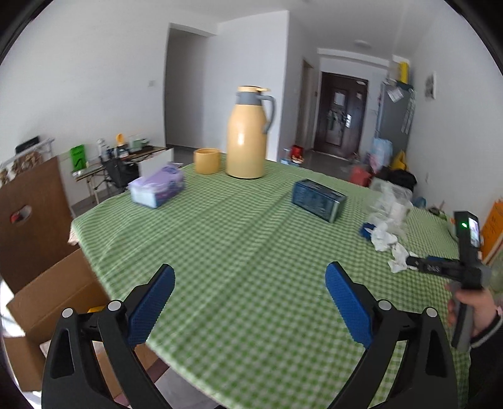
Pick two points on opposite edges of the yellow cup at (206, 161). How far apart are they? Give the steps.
Real size ≈ 9.8 cm
Edges: (193, 162), (221, 160)
Size in the image = √((221 - 193)² + (162 - 160)²) = 28 px
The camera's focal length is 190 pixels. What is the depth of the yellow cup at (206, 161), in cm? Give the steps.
Depth = focal length · real size / size in the image = 190 · 9.8 / 28 = 66.5 cm
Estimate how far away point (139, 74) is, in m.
1.745
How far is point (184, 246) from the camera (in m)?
0.345
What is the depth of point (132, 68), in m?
1.603
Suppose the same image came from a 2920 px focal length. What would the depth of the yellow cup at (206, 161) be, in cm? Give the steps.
Depth = focal length · real size / size in the image = 2920 · 9.8 / 28 = 1022.0 cm
